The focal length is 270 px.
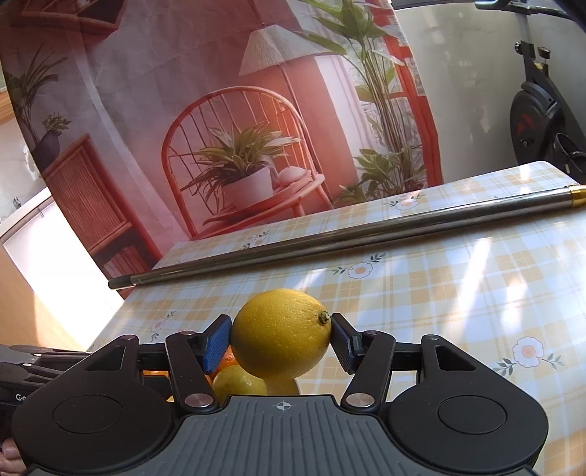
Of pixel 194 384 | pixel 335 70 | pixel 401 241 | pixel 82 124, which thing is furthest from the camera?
pixel 335 70

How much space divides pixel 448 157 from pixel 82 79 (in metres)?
1.521

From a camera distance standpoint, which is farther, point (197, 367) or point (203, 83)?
point (203, 83)

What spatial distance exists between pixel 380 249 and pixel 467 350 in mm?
187

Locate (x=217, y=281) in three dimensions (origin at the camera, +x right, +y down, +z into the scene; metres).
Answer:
(-0.126, 0.072, 0.442)

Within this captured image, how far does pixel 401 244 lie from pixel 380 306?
10.5 centimetres

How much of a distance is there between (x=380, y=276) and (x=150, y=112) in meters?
0.666

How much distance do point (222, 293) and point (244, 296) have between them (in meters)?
0.051

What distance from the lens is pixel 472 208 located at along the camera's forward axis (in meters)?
0.291

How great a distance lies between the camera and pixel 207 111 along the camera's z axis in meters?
0.638

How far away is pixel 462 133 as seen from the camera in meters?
1.117

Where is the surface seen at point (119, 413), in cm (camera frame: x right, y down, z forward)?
(-3.8, 3.8, 4.2)

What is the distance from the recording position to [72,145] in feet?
1.748

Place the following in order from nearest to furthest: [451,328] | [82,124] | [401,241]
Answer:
[451,328]
[401,241]
[82,124]

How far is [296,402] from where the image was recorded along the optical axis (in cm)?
5.5

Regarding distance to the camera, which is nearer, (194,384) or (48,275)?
(194,384)

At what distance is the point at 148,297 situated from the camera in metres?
0.493

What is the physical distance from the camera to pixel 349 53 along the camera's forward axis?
2.263 feet

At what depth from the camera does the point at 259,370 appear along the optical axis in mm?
116

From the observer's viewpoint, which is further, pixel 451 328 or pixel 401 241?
pixel 401 241

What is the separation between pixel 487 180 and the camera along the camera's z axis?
14.93 inches

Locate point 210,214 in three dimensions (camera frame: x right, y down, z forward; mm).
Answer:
(-232, -69, 753)

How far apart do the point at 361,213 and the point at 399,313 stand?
0.771 ft
